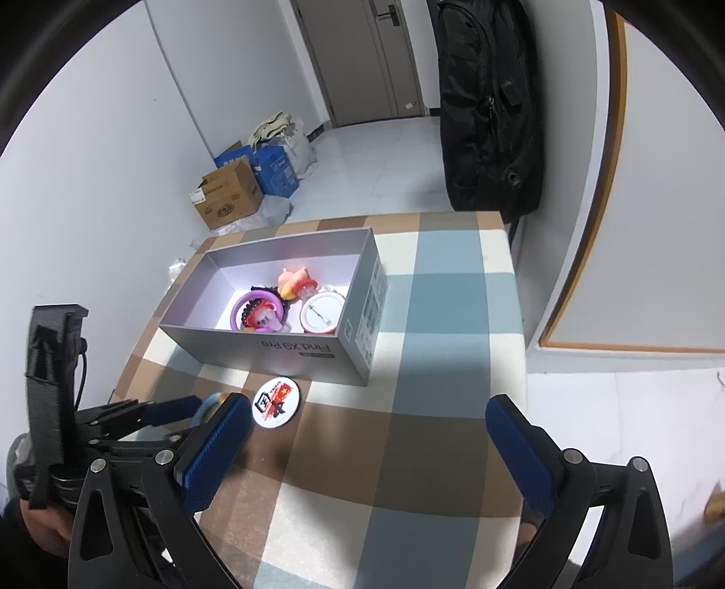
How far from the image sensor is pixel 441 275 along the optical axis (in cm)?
23.6

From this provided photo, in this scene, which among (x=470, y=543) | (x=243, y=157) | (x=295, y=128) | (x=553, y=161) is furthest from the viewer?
(x=295, y=128)

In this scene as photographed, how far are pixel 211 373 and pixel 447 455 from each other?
0.700 feet

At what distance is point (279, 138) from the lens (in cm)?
119.5

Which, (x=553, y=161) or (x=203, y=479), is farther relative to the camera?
(x=553, y=161)

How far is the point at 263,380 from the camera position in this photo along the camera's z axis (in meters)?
0.211

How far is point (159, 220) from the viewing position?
0.867m

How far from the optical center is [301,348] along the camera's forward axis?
15.9 cm

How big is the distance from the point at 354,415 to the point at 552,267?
1.187 feet

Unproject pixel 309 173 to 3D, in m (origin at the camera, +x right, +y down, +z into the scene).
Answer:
(-0.365, -0.850, 1.499)

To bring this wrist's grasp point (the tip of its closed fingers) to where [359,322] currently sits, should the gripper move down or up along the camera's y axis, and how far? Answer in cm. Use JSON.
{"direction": "up", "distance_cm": 3.1}

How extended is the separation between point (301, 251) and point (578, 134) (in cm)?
32.4

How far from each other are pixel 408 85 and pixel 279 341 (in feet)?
8.043

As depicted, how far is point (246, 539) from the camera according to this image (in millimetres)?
131

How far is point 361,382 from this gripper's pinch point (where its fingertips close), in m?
0.056

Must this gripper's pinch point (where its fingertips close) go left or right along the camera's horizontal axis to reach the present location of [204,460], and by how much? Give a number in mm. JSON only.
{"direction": "left", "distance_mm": 51}

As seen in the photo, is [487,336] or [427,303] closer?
[487,336]

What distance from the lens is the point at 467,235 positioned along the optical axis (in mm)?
259

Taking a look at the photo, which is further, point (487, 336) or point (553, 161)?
point (553, 161)

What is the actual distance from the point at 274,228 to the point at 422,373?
0.291 metres

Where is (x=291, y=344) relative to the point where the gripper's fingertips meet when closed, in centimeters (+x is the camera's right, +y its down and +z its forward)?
(-4.7, -1.9, 2.8)

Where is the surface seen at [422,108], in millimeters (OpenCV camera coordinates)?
(435, -1724, 1841)

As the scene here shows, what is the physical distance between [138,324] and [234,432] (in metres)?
1.145

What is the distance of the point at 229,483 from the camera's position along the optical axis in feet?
0.524

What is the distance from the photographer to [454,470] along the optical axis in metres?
0.140

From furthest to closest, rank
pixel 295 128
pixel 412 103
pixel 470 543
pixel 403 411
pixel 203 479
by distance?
1. pixel 412 103
2. pixel 295 128
3. pixel 403 411
4. pixel 470 543
5. pixel 203 479

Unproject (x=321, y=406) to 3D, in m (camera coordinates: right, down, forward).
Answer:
(-0.034, 0.065, 0.187)
